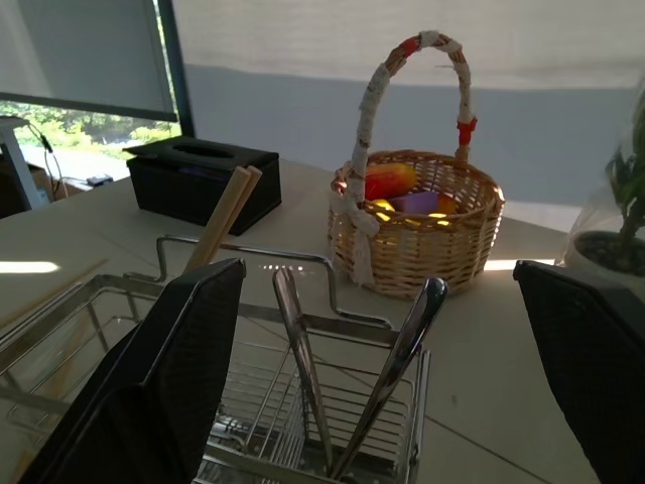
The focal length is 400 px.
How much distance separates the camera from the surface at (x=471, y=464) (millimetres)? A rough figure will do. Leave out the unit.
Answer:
281
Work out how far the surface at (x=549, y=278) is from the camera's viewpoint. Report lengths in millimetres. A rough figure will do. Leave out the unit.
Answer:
86
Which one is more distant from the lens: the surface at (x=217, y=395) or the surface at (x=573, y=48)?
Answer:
surface at (x=573, y=48)
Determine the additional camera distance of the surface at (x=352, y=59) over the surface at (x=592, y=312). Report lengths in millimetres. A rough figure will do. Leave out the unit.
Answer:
714
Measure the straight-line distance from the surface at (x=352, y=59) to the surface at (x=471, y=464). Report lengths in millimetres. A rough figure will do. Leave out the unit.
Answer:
725
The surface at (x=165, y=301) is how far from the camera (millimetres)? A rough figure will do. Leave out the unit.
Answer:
73
